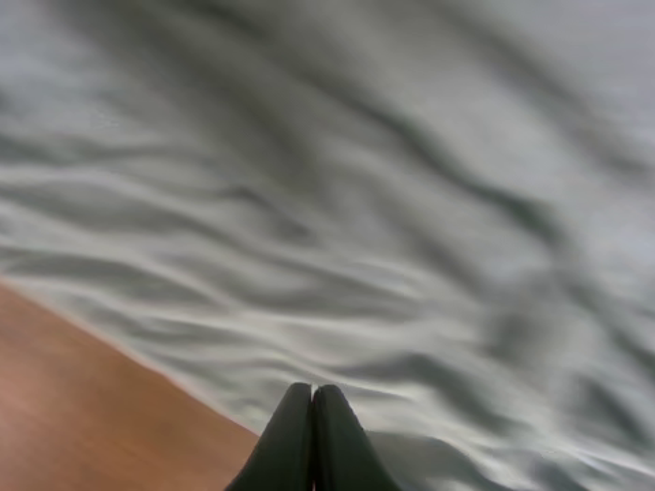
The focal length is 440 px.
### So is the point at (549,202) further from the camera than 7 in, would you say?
no

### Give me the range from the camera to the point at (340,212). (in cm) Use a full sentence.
Relative to the camera, the point at (340,212) sits at a depth of 13.6 cm.

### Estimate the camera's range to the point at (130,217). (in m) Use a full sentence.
In camera coordinates, the point at (130,217) has a depth of 0.152 m.

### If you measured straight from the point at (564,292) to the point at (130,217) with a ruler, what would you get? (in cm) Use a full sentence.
The actual distance between the point at (564,292) and the point at (130,217) is close to 14.2 cm.

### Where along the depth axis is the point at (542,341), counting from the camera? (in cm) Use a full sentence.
The point at (542,341) appears at a camera distance of 13.9 cm.

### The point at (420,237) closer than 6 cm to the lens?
no

